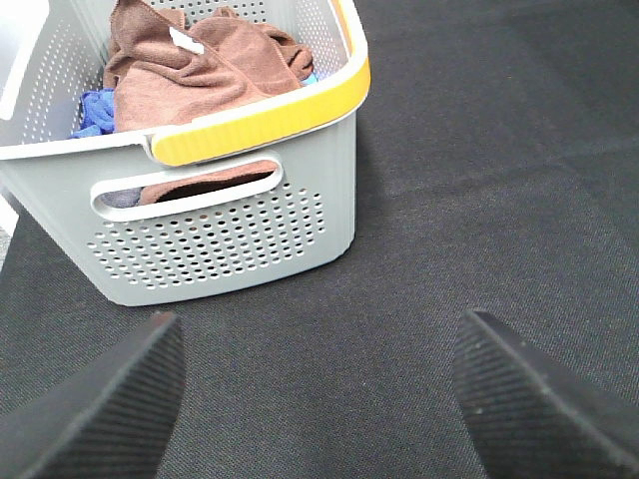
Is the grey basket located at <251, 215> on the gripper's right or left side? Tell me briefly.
Left!
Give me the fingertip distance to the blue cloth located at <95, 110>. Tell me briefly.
Estimated at 17.4 inches.
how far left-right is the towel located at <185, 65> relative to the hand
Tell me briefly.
Roughly 4.9 inches to the left.
